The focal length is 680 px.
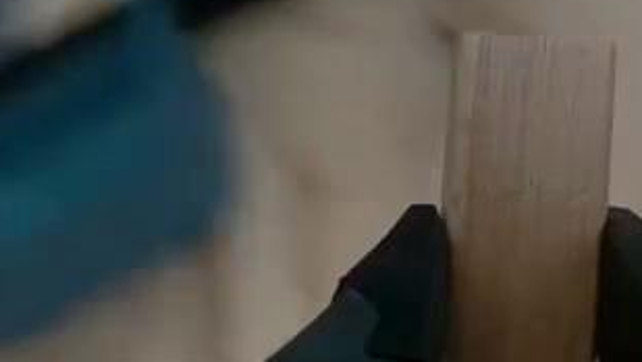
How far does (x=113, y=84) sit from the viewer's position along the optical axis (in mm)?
425

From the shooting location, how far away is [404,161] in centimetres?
31.1

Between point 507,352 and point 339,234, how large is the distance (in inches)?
8.57

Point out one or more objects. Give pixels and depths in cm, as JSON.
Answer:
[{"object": "tan block", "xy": [532, 215], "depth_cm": 9.5}]

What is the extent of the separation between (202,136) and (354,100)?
80 millimetres

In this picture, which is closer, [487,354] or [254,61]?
[487,354]

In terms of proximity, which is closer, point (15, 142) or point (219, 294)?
point (219, 294)

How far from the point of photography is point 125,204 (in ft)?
1.06

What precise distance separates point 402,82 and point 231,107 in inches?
4.16

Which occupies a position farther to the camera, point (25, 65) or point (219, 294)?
point (25, 65)

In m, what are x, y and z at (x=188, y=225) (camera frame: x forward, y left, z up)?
(0.356, 0.064, -0.021)

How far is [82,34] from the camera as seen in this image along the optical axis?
18.76 inches

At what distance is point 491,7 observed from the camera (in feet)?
1.07

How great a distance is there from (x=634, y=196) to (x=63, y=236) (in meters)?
0.25

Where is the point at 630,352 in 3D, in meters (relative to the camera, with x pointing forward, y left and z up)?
(0.074, -0.035, -0.020)

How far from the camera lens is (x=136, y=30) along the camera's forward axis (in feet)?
1.32

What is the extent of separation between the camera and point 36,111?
0.43 meters

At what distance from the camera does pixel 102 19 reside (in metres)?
0.47
